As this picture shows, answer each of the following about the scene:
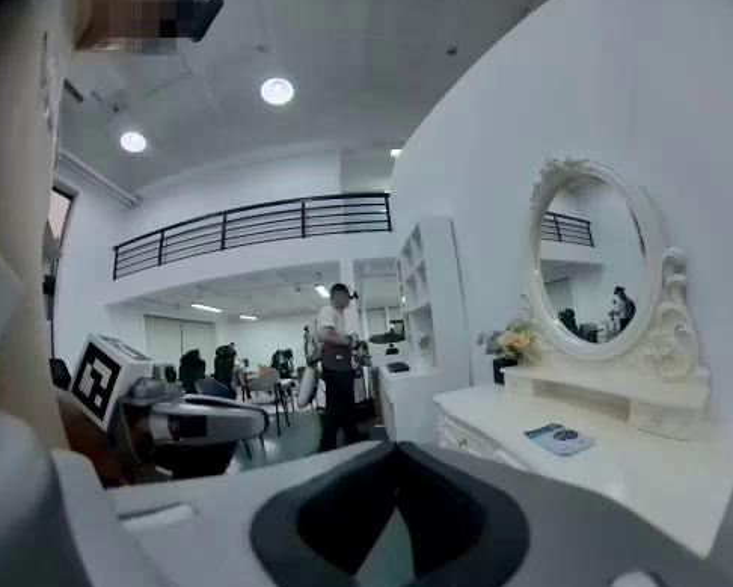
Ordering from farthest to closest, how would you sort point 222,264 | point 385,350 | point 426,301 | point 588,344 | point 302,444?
point 222,264 > point 385,350 > point 302,444 > point 426,301 > point 588,344

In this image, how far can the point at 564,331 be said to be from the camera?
0.677 metres

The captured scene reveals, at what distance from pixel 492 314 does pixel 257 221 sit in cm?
431.2

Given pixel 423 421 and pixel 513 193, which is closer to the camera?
pixel 513 193

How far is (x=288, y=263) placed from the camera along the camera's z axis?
4034 millimetres

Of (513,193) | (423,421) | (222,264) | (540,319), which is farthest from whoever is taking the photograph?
(222,264)

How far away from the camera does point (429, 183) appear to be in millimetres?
2182

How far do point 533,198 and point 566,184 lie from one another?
0.152 m

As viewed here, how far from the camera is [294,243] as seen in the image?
4104 millimetres

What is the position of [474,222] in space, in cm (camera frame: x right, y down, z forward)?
(68.3, -47.8, 137.3)

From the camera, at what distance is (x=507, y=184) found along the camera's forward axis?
995 mm

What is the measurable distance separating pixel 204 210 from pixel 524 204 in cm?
522.6

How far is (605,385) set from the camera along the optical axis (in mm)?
396

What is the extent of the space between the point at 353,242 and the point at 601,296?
12.624 feet

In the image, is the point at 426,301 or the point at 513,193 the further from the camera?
the point at 426,301

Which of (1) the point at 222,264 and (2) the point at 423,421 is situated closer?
(2) the point at 423,421

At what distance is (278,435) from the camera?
2457 millimetres

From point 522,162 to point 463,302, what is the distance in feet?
3.345

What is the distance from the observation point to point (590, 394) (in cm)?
49.2

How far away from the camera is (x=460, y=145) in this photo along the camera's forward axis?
143.2 centimetres

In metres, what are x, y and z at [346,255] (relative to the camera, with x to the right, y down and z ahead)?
(-0.362, -0.668, 4.084)

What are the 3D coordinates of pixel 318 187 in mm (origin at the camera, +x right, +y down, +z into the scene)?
(-924, -2015, 4280)

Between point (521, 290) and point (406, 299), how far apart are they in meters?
1.451
